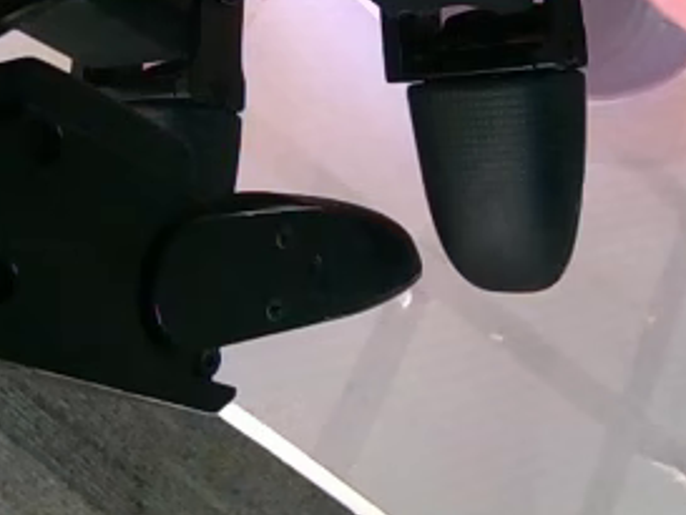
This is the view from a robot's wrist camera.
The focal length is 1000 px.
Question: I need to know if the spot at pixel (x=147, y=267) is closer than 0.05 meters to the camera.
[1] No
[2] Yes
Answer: 1

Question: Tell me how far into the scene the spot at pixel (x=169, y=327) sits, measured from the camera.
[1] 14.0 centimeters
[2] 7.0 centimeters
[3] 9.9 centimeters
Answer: 3

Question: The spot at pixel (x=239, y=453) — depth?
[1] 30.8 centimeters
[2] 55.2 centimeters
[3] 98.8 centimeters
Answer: 3

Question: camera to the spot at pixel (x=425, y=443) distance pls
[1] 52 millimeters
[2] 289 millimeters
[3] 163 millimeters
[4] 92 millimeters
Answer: 2

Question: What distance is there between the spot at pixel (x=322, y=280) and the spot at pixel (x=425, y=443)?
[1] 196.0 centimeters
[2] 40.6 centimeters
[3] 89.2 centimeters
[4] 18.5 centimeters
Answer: 4

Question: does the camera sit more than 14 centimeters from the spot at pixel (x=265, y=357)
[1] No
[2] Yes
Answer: 2

